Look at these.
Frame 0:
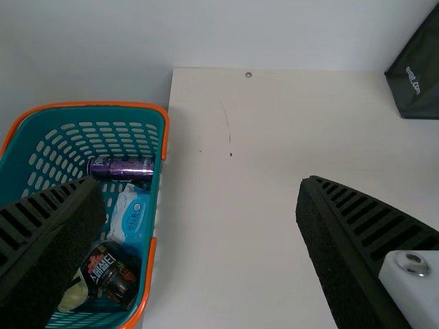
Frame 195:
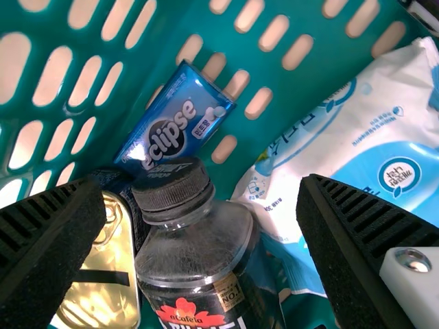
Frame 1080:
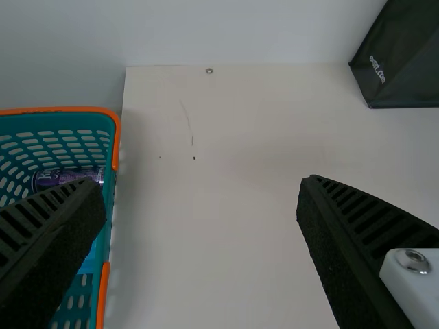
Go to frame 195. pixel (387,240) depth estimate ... 74 millimetres
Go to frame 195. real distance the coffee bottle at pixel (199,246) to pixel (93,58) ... 97 millimetres
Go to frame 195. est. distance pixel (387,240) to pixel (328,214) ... 19 millimetres
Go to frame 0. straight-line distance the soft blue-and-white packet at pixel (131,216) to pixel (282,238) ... 305 millimetres
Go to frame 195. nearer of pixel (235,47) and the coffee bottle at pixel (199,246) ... the coffee bottle at pixel (199,246)
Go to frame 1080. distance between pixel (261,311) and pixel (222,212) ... 145 millimetres
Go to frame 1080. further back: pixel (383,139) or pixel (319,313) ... pixel (383,139)
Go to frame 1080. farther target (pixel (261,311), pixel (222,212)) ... pixel (222,212)
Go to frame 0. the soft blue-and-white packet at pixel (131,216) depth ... 548 millimetres
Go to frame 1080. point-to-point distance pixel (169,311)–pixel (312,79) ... 498 millimetres
